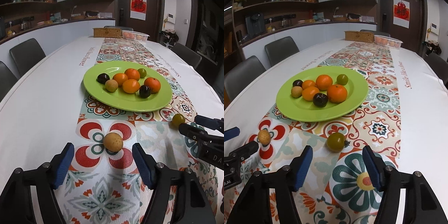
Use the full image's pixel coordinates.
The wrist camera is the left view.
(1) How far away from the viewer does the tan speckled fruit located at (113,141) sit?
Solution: 13.3 centimeters
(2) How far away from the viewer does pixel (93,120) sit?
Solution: 18.0 centimeters
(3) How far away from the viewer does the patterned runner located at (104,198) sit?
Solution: 10.0 centimeters
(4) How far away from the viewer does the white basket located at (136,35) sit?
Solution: 74.9 centimeters
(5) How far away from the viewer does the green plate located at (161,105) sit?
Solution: 18.9 centimeters
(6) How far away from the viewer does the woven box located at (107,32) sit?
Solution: 76.1 centimeters
